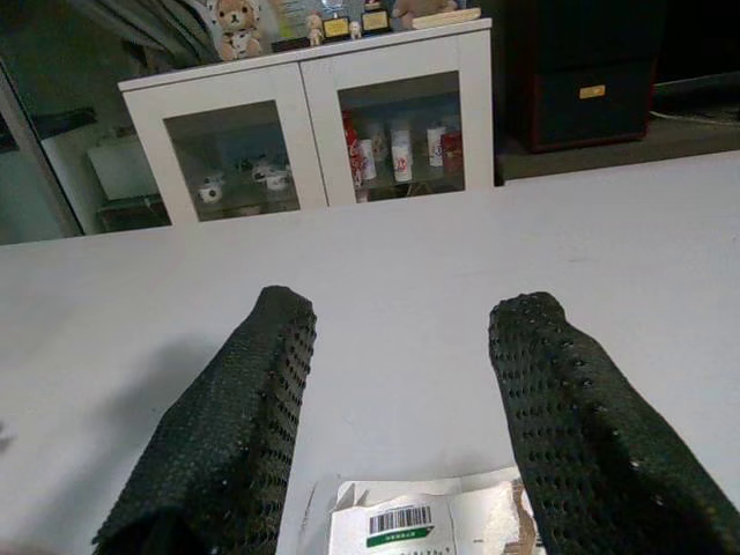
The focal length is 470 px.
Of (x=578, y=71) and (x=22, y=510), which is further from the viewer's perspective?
(x=578, y=71)

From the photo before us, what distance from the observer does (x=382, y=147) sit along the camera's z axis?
3.348 ft

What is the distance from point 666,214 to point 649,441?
1.509 ft

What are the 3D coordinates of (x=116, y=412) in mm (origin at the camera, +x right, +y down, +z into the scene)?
(-174, 98, 321)

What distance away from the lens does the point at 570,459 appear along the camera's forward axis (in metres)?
0.069

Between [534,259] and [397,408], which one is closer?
[397,408]

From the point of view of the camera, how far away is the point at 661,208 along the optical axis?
1.487 feet

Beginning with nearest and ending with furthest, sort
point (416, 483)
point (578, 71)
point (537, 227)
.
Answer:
point (416, 483)
point (537, 227)
point (578, 71)

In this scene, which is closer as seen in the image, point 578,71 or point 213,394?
point 213,394

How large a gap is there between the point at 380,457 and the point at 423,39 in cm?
82.9

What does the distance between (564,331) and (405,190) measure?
3.216 ft

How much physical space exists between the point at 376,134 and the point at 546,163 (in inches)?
14.19

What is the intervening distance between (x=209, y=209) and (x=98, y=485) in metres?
0.870

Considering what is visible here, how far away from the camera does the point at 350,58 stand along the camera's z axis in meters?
0.898

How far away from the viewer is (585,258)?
39.7 cm

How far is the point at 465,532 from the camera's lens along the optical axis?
0.178 m

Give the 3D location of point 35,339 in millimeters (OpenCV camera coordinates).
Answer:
(-308, 64, 432)

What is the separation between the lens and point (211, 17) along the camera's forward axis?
43.54 inches

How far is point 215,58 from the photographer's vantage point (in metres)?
1.205

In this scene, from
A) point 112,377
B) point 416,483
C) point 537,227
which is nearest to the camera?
point 416,483

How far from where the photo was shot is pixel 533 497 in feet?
0.270

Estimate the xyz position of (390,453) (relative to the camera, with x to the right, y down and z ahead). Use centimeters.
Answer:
(1.1, 9.7, 24.9)

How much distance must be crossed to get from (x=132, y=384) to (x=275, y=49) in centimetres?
100.4
